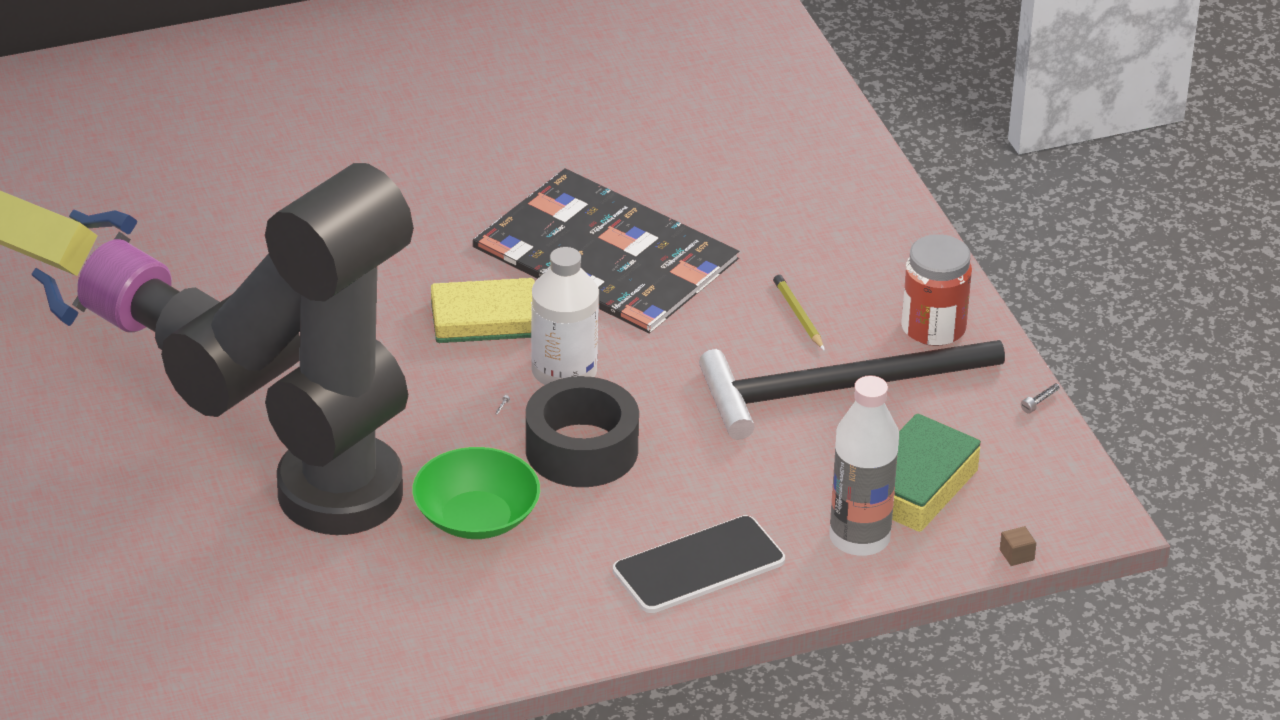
closer one? the bottle at pixel [864, 472] / the spot at [1216, 333]
Answer in a sentence.
Between the bottle at pixel [864, 472] and the spot at [1216, 333], the lens is nearest to the bottle at pixel [864, 472].
Looking at this photo, what's the depth of the jar at pixel [937, 290]? (Unit: metres) Answer in a sentence.
The z-distance from the camera to the jar at pixel [937, 290] is 3.98 m.
If you measured straight from the spot at [960, 351] to the spot at [522, 309] with a ruler, what would you get? (Unit: metres) Answer in a sentence.
A string stretched from the spot at [960, 351] to the spot at [522, 309] would measure 0.44 m.
How far is the phone at pixel [698, 564] away from the jar at pixel [937, 290]? (Unit: metres) Answer in a sentence.
In the real scene, the phone at pixel [698, 564] and the jar at pixel [937, 290] are separated by 0.42 m, point to point.
If you stretched a string from the bottle at pixel [864, 472] straight to the spot at [999, 262], how long would it be? (Unit: metres) Answer in a sentence.
The segment joining the bottle at pixel [864, 472] and the spot at [999, 262] has a length of 1.76 m.
Depth of the phone at pixel [698, 564] from the viewer? (Unit: metres) Answer in a sentence.
The phone at pixel [698, 564] lies at roughly 3.76 m from the camera.
Is the spot at [779, 280] further away from the camera than the spot at [999, 262]?
no
I'm wondering how far the sponge at pixel [930, 469] is from the spot at [725, 538]. (Unit: metres) Answer in a sentence.
The distance of the spot at [725, 538] from the sponge at pixel [930, 469] is about 0.21 m.
